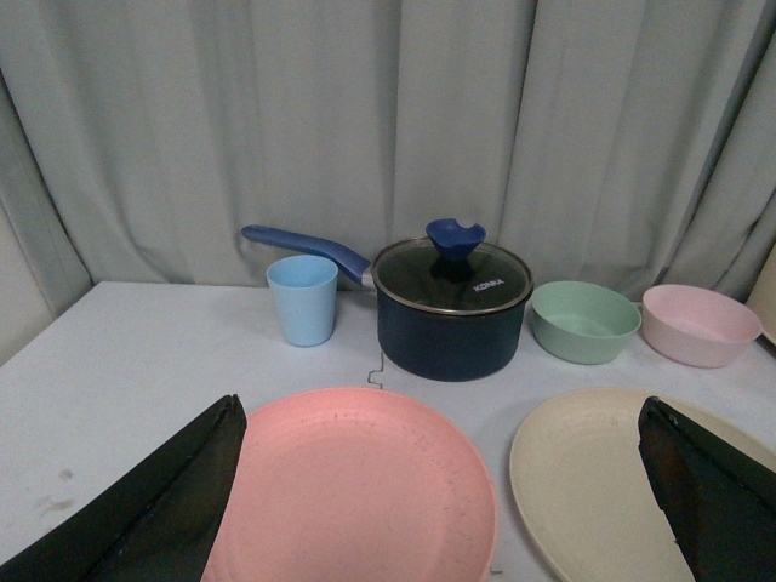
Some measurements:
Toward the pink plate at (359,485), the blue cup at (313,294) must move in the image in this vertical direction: down.
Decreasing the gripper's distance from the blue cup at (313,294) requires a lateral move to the left.
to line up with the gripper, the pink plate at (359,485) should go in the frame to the right.
